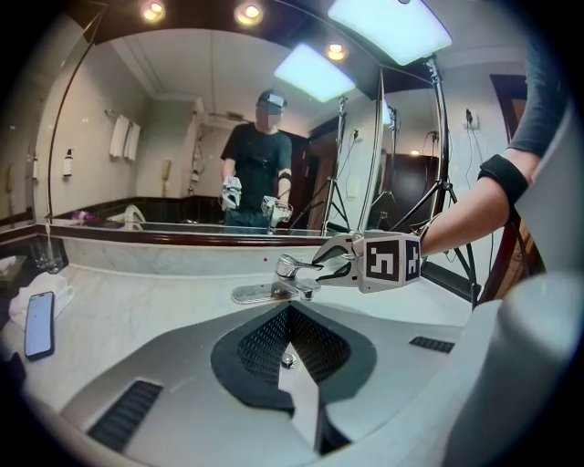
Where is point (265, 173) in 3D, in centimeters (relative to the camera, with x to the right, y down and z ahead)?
(-16.9, -43.4, 97.6)

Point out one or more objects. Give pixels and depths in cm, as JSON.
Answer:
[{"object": "faucet", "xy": [279, 279], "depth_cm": 33.5}]

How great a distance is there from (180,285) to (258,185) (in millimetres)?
839

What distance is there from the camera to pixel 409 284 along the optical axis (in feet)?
0.44

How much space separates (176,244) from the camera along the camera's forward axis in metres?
0.30

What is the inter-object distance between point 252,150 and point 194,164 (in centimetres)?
144.1

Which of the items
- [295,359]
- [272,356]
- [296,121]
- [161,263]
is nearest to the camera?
[272,356]

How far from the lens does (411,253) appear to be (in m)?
0.14

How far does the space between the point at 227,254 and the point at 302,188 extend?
1.97m

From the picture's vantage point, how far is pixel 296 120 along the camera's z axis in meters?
1.66

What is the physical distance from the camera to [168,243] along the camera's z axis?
29.2 centimetres

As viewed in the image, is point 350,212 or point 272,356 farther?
point 350,212

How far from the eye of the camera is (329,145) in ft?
5.64

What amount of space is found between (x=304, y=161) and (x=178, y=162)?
5.691ft

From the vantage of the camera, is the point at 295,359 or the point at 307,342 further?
the point at 295,359

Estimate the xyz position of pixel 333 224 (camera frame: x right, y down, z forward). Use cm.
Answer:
(37.9, -5.8, 112.8)

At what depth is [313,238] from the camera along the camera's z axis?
489 millimetres

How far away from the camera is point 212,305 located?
0.909 feet
